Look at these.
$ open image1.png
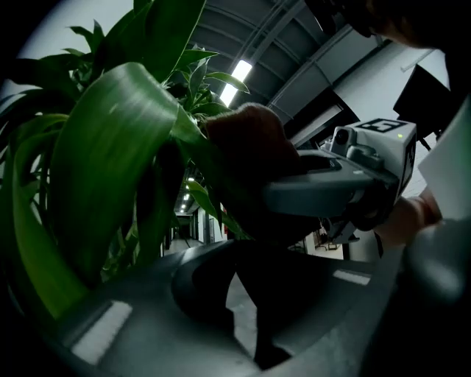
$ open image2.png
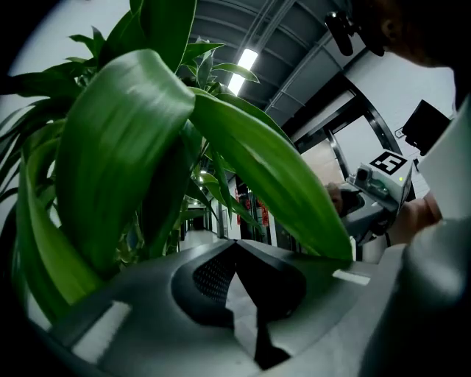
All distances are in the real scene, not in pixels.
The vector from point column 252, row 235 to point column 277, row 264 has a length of 392.1 centimetres.
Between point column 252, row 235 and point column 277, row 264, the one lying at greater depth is point column 252, row 235.
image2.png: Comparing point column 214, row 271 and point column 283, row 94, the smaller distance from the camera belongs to point column 214, row 271.
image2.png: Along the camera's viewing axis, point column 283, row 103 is 157.8 centimetres out.
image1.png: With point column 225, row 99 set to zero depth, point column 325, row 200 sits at -147.6 centimetres.
